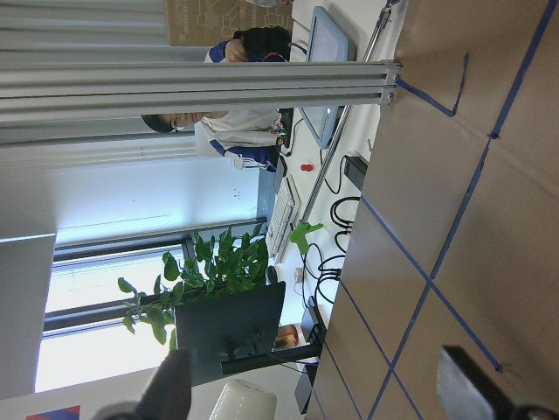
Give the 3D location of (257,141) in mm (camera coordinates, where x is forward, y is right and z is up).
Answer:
(1689, -100, 285)

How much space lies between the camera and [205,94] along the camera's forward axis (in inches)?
21.96

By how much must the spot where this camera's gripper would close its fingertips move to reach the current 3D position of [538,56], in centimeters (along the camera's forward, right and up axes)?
(26.2, 25.7, 21.8)

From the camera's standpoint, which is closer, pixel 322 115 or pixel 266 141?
pixel 322 115

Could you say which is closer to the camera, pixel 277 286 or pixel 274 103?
pixel 274 103

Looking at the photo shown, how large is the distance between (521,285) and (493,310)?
61 millimetres

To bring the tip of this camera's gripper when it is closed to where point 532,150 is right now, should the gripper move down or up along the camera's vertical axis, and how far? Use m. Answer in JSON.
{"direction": "up", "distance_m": 0.123}

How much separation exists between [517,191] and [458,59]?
18.9 centimetres

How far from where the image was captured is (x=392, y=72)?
0.628 metres

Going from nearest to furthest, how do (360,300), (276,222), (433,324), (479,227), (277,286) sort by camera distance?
(479,227)
(433,324)
(360,300)
(277,286)
(276,222)

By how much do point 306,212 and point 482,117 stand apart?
631 mm

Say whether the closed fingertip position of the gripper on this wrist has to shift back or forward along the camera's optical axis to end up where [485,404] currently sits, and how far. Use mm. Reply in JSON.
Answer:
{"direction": "back", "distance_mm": 50}

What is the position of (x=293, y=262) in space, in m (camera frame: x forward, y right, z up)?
(1.493, 0.046, -0.194)

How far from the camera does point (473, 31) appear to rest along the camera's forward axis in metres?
0.498

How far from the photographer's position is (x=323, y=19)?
96.4cm

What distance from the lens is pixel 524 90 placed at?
443 millimetres

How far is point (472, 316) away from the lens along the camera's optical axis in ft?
1.840

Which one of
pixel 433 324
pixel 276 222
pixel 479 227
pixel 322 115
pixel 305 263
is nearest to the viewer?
pixel 479 227

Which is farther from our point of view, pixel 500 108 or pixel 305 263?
pixel 305 263

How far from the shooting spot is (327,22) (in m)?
0.945

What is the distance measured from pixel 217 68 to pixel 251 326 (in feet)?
2.838

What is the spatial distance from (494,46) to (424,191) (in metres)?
0.223

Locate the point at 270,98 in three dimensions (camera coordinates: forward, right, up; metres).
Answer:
(0.591, -0.016, 0.162)

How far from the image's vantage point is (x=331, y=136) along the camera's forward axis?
1025mm

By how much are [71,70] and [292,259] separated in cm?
111.9

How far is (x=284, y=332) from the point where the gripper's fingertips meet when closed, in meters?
1.482

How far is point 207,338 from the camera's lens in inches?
46.31
